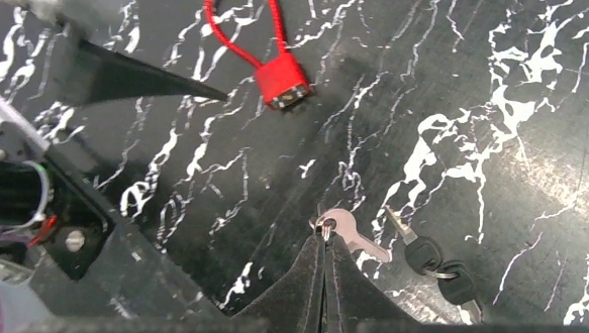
Tell me by how much pixel (69, 247) is farther from the camera than pixel (379, 329). Answer: My estimate is 39.9cm.
Which is at a greater distance from the camera, pixel (16, 295) or pixel (493, 120)? Answer: I'd go with pixel (16, 295).
I want the depth gap: how far behind pixel (491, 115) is pixel (335, 78)? Answer: Around 5.4cm, I think.
